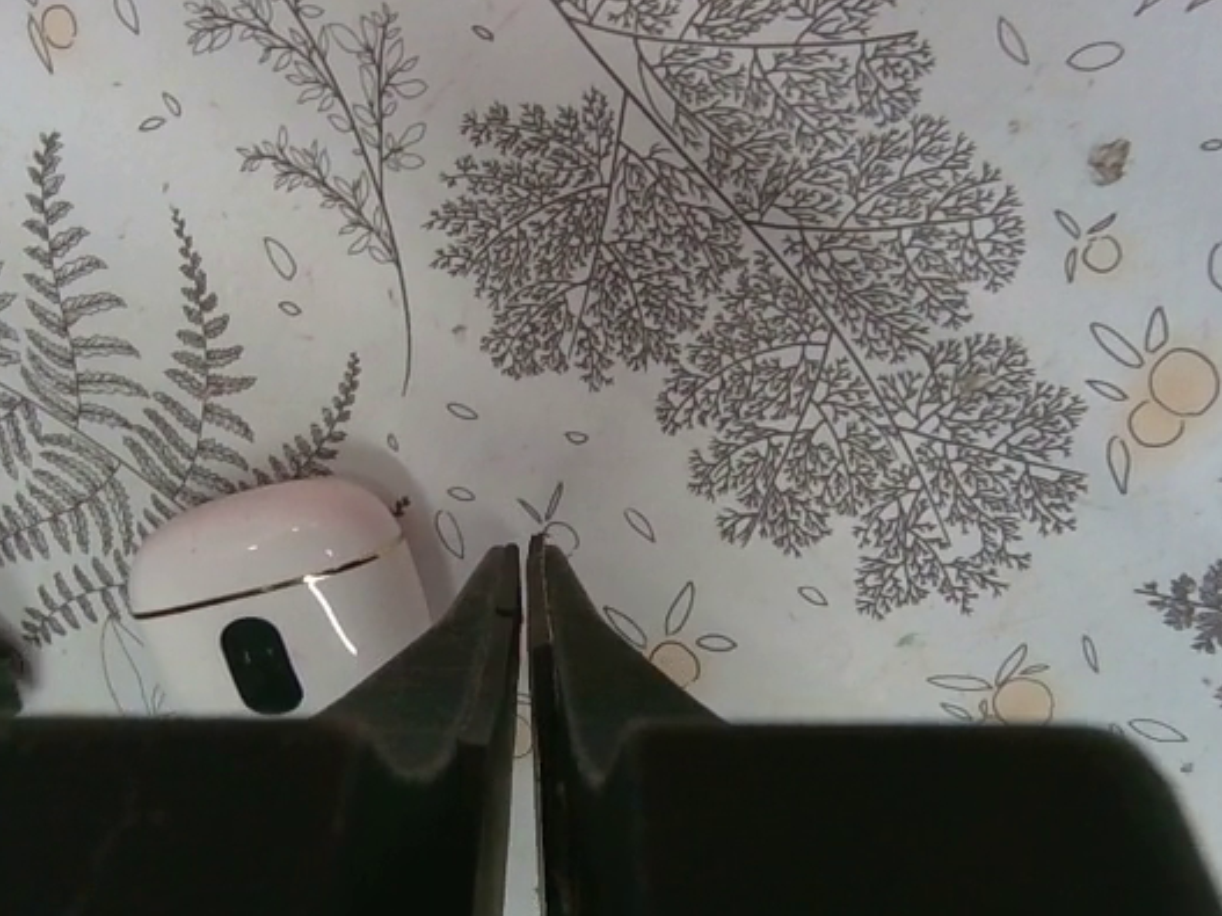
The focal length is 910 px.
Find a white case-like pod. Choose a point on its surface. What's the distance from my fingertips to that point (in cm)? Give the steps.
Where the fingertips would meet: pixel (523, 565), depth ~ 14.9 cm
White case-like pod: pixel (277, 594), depth ~ 15.4 cm
Forward = object depth - fingertip depth = 15.4 - 14.9 = 0.5 cm
Right of the fingertips ~ -4.2 cm
Down from the fingertips ~ 0.6 cm
Straight-line distance = sqrt(forward**2 + right**2 + down**2) = sqrt(0.5**2 + (-4.2)**2 + 0.6**2) = 4.3 cm
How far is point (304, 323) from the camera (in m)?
0.17
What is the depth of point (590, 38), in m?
0.15
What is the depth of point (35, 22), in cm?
16.6
